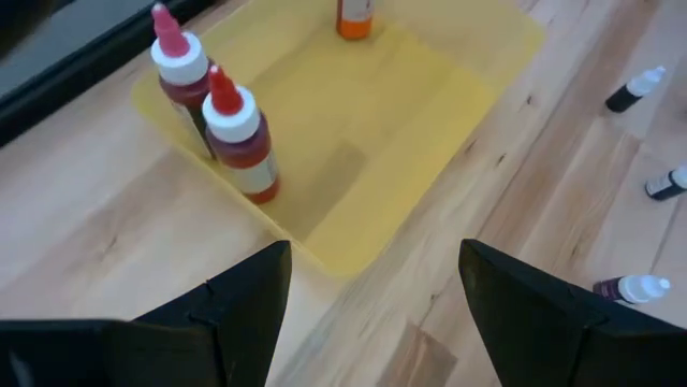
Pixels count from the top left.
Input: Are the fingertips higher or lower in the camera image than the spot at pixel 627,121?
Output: lower
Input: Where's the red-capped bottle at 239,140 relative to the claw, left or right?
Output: left
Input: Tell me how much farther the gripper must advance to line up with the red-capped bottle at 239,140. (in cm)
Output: 8.6
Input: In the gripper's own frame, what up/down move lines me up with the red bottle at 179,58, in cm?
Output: up: 6.2
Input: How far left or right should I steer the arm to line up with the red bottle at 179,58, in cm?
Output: left: 10.0
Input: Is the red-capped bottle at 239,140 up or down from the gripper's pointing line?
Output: up
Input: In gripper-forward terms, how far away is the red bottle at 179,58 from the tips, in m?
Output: 0.103
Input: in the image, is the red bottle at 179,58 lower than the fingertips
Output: no
